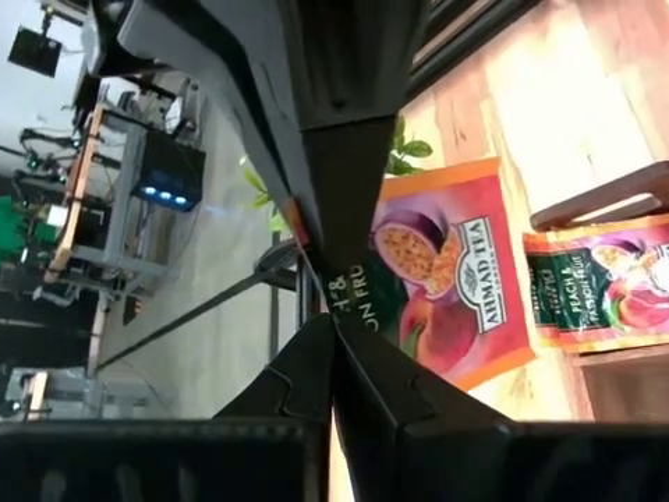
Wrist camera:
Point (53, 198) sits 2.97 m from the camera.
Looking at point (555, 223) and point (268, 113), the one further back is point (555, 223).
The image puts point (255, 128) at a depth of 0.09 m.
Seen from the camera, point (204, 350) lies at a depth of 2.88 m.
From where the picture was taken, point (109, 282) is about 3.41 m away.
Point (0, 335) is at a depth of 3.09 m.
